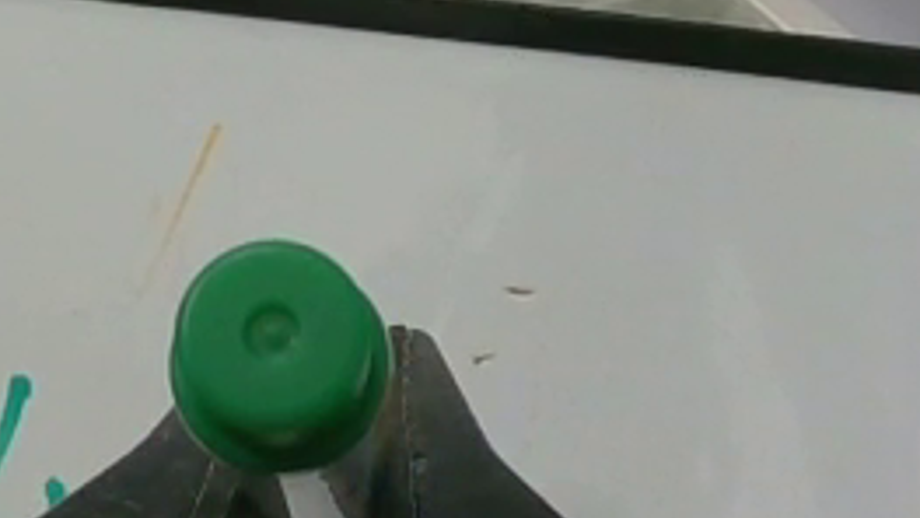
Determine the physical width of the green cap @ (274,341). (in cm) approx. 1.5 centimeters
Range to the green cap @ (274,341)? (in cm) approx. 9.6 centimeters
